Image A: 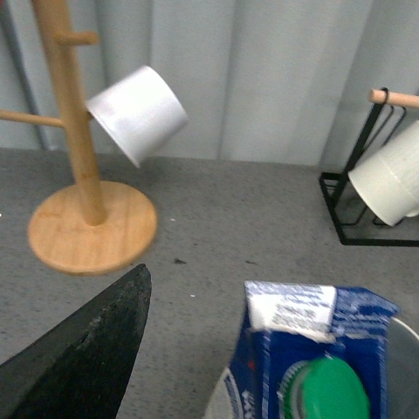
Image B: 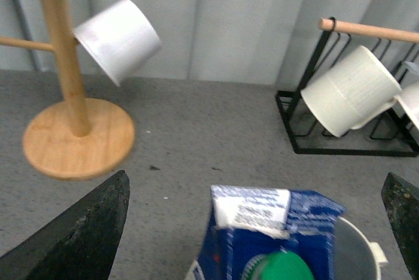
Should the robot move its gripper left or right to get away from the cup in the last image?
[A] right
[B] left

A

